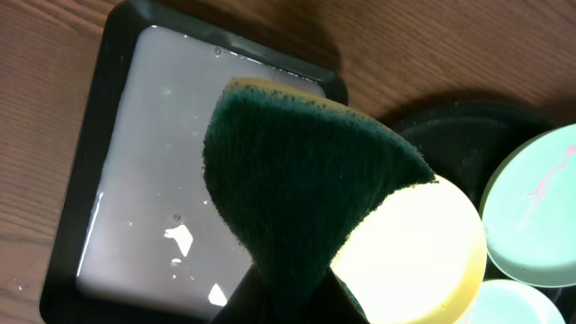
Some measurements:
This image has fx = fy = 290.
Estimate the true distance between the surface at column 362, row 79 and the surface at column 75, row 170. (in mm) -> 253 mm
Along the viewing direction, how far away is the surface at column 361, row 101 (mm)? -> 283 mm
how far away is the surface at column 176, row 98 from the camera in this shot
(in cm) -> 25.4 cm
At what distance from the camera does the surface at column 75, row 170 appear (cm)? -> 21.6 cm
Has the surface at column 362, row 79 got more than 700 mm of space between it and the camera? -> No
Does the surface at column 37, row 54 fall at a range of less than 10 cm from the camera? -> No
